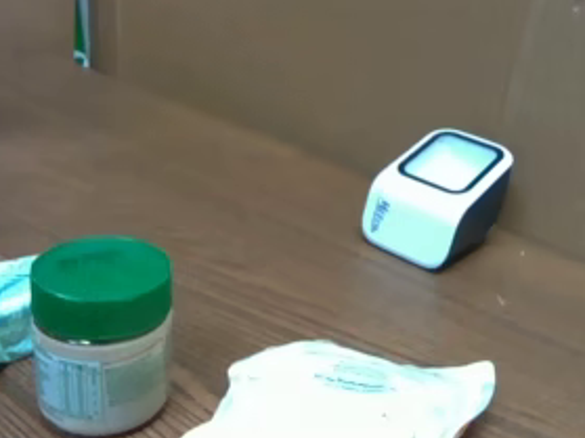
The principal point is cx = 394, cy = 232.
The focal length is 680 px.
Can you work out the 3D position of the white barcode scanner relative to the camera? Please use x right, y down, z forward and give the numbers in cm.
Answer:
(3.8, -3.6, 57.5)
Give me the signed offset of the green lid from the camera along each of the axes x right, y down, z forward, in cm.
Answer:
(-14.2, 2.1, 32.8)
